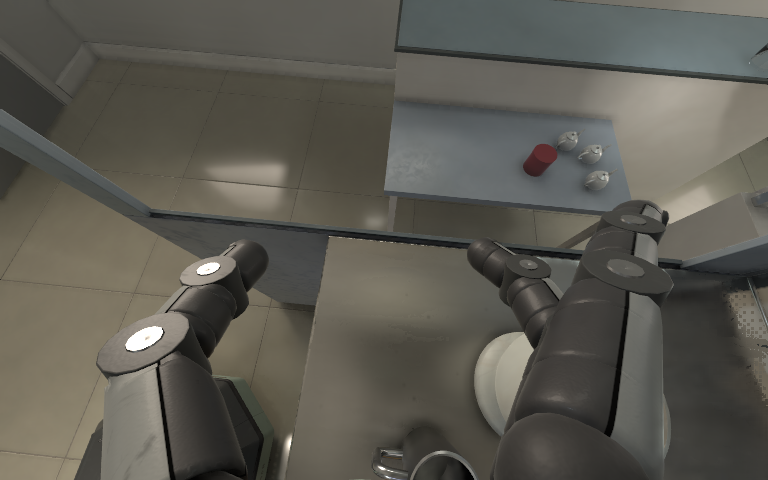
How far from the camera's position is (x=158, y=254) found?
4.428 feet

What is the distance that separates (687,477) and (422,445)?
0.364 m

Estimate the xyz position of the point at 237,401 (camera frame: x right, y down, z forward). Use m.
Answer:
(-0.487, 0.536, 0.968)

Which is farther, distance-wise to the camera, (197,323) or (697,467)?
(697,467)

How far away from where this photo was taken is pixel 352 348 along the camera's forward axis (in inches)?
16.58

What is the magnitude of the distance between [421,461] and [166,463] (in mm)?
285

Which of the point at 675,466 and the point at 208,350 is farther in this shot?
the point at 675,466

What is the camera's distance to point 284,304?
1278 millimetres

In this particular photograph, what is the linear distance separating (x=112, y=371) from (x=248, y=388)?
1225 millimetres

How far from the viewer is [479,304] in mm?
449

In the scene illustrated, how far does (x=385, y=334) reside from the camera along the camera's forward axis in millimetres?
429

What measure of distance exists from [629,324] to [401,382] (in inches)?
15.67

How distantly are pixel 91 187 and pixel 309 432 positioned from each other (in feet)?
1.495

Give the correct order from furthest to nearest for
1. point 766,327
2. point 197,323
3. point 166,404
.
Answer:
point 766,327
point 197,323
point 166,404

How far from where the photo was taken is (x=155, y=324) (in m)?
0.085

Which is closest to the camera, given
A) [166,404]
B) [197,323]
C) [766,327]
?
[166,404]

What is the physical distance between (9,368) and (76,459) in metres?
0.483

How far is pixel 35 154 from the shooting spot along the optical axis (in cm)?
34.5

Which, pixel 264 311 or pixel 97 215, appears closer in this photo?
pixel 264 311

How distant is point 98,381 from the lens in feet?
3.775

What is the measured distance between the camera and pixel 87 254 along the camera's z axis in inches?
52.87

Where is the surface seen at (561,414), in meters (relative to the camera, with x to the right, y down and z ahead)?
(0.025, 0.025, 0.042)

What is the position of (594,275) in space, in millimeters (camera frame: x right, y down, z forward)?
(48, 8, 67)
